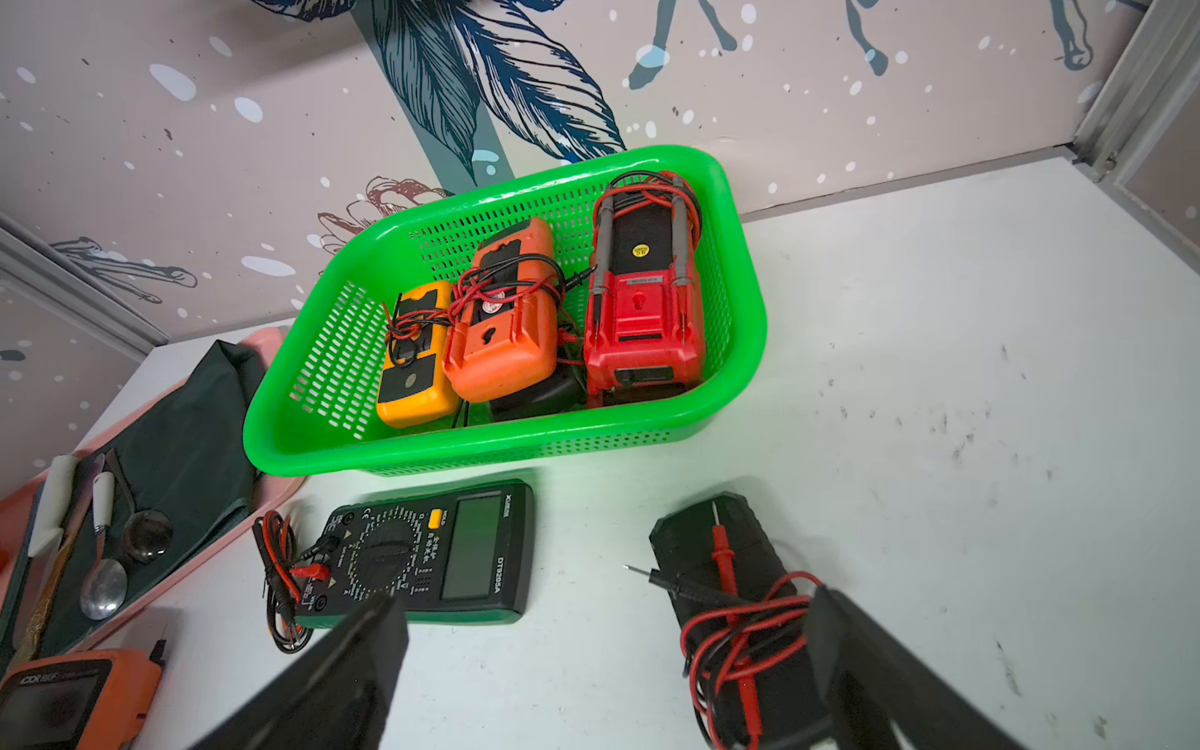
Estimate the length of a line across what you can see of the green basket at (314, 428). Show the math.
Real size ~ 37.6 cm
Edge pixels: (261, 382), (754, 273)
Apparent size = sqrt((754 - 261)**2 + (382 - 273)**2) = 505 px
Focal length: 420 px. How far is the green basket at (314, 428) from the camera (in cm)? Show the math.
Distance from the camera = focal length * real size / apparent size = 420 * 37.6 / 505 = 31.3 cm
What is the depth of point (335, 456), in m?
0.271
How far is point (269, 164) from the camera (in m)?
0.467
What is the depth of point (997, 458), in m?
0.264
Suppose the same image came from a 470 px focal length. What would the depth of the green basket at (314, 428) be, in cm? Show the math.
Distance from the camera = focal length * real size / apparent size = 470 * 37.6 / 505 = 35.0 cm
